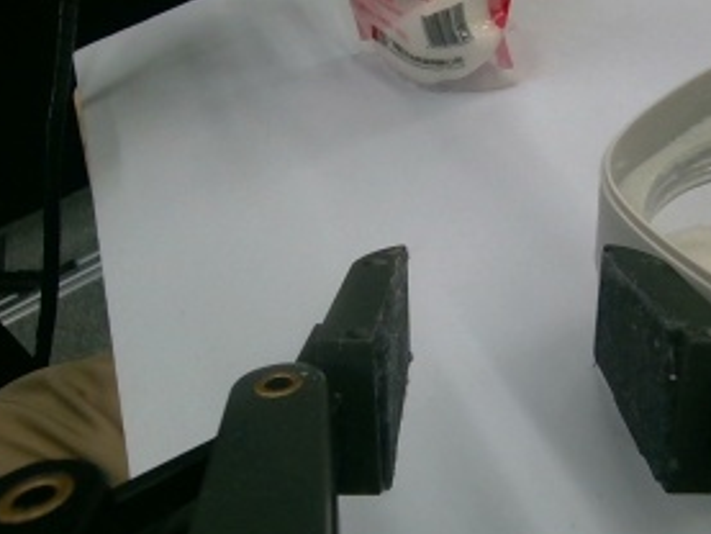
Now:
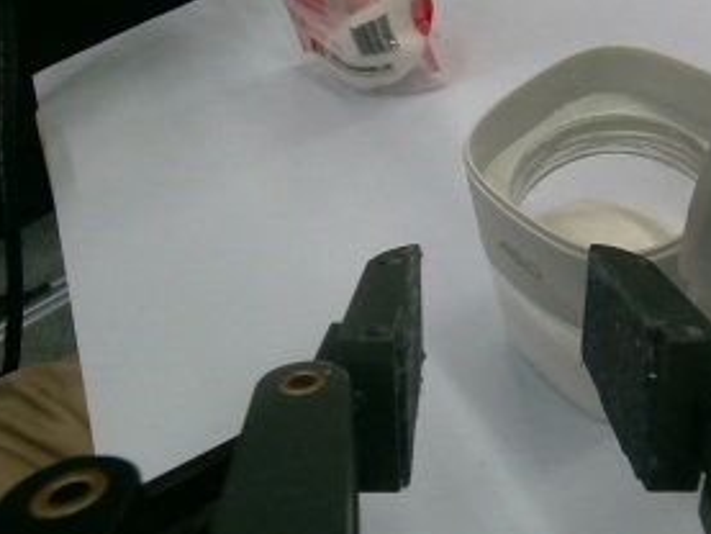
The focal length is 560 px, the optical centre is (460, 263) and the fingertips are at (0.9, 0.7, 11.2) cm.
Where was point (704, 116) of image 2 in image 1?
out of view
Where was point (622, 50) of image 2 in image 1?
out of view
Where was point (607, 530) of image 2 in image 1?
out of view
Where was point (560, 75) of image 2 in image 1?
[710, 83]
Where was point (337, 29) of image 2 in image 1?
[405, 17]
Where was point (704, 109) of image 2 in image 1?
out of view
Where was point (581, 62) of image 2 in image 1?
out of view
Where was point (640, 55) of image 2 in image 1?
out of view
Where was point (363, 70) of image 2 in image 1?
[429, 63]
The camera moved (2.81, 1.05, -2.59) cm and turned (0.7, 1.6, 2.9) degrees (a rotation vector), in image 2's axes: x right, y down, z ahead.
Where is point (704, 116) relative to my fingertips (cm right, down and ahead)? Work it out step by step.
Match in image 1: out of view, so can't triangulate
Estimated depth ≈ 16.2 cm
Right of the camera = (x - centre x) × depth / focal length = (704 - 460) × 16.2 / 560 = 7.1 cm
Down from the camera = (y - centre y) × depth / focal length = (116 - 263) × 16.2 / 560 = -4.3 cm
From the fingertips = (right, down, depth) - fingertips = (7.1, -4.3, 16.2) - (0.9, 0.7, 11.2) = (6.2, -5.0, 5.0) cm
Would the fingertips close on that exact spot? no
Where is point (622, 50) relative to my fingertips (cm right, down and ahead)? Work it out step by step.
Match in image 1: out of view, so can't triangulate
Estimated depth ≈ 17.1 cm
Right of the camera = (x - centre x) × depth / focal length = (622 - 460) × 17.1 / 560 = 4.9 cm
Down from the camera = (y - centre y) × depth / focal length = (50 - 263) × 17.1 / 560 = -6.5 cm
From the fingertips = (right, down, depth) - fingertips = (4.9, -6.5, 17.1) - (0.9, 0.7, 11.2) = (4.0, -7.2, 5.9) cm
Would the fingertips close on that exact spot? no
